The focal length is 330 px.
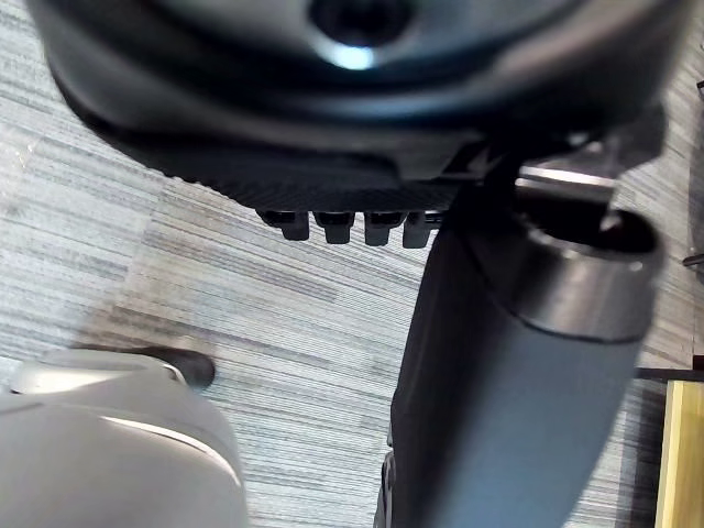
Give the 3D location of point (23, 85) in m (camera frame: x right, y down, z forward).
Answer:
(-0.472, -0.272, 0.437)

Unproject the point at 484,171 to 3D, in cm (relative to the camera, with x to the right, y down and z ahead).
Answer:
(1.7, -1.6, 4.7)

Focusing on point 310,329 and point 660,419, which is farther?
point 660,419

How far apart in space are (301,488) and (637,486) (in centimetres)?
78.7

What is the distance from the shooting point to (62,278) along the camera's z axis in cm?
43.8

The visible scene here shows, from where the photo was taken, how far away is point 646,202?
851 millimetres

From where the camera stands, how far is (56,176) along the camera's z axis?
444mm

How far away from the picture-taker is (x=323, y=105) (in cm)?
4.2

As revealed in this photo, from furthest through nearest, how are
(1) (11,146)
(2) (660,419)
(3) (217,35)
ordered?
(2) (660,419), (1) (11,146), (3) (217,35)

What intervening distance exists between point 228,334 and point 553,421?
1.703 feet

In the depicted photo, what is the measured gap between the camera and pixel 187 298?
1.592ft

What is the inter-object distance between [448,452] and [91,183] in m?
0.591

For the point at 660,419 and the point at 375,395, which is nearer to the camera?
the point at 375,395

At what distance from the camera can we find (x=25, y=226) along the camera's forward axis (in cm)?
42.9

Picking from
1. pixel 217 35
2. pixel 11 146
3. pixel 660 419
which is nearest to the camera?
pixel 217 35

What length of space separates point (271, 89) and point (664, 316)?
1120mm

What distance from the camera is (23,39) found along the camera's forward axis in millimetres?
440

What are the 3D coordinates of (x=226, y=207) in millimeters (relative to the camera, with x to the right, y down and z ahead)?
(-218, -117, 512)

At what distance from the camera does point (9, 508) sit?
126mm

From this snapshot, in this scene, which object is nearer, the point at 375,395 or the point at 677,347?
the point at 375,395

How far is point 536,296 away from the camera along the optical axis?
38mm

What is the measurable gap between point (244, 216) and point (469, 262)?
52.8cm

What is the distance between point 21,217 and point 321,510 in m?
0.604
